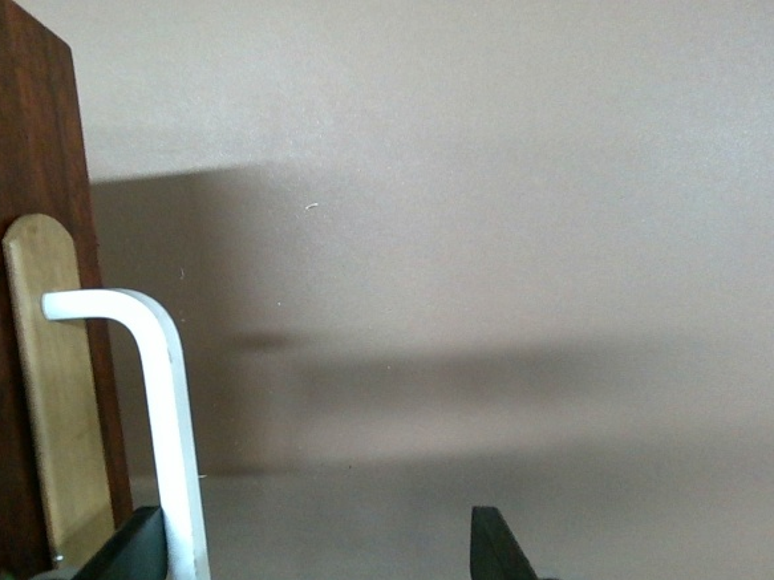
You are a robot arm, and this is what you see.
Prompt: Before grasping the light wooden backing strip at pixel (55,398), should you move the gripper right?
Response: no

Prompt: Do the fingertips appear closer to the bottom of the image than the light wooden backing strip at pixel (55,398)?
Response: Yes.

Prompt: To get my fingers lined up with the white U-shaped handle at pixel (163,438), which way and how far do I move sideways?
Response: Seen from the wrist camera, the white U-shaped handle at pixel (163,438) is offset from the fingertips by 1.7 inches left.

